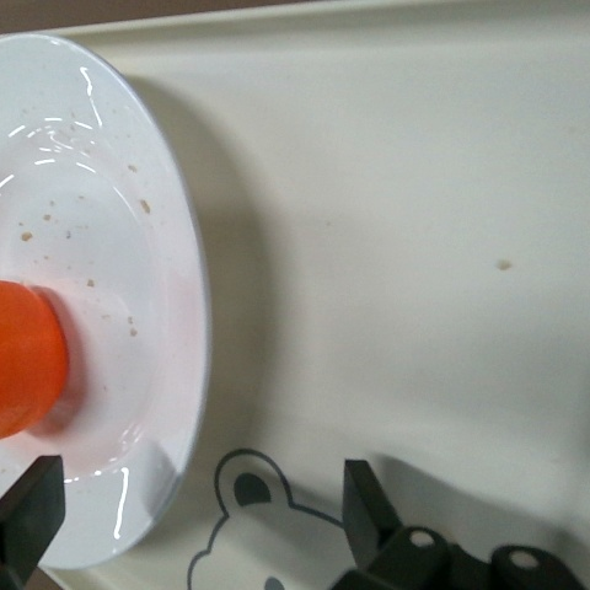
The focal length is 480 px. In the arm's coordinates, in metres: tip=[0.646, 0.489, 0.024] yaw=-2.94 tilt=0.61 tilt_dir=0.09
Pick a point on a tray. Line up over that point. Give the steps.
Tray: pixel (406, 171)
Where the gripper would land: (245, 449)
Gap right in the picture ~ 0.060 m
Gap up in the picture ~ 0.098 m
Picture right, in the arm's axes = (cos(yaw), sin(yaw)) = (cos(-2.94), sin(-2.94)) = (-0.980, -0.200)
Picture up, in the arm's axes = (-sin(yaw), cos(yaw)) = (0.200, -0.980)
Move = gap right * picture right + gap up * picture up = 0.060 * (-0.980, -0.200) + 0.098 * (0.200, -0.980) = (-0.039, -0.108) m
Goal = tip + move = (0.646, 0.489) + (-0.039, -0.108) = (0.607, 0.381) m
Length of the move = sqrt((-0.039)**2 + (-0.108)**2) = 0.115 m
Lined up already (within 0.02 m)? 0.115 >= 0.02, so no
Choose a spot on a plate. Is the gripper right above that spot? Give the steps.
Plate: pixel (43, 183)
Where the gripper would land: (245, 449)
Gap right in the picture ~ -0.087 m
Gap up in the picture ~ 0.108 m
Picture right, in the arm's axes = (cos(yaw), sin(yaw)) = (cos(-2.94), sin(-2.94)) = (-0.980, -0.200)
Picture up, in the arm's axes = (-sin(yaw), cos(yaw)) = (0.200, -0.980)
Move = gap right * picture right + gap up * picture up = -0.087 * (-0.980, -0.200) + 0.108 * (0.200, -0.980) = (0.107, -0.088) m
Goal = tip + move = (0.646, 0.489) + (0.107, -0.088) = (0.753, 0.401) m
Length of the move = sqrt(0.107**2 + (-0.088)**2) = 0.139 m
Lined up (within 0.02 m)? 0.139 >= 0.02, so no
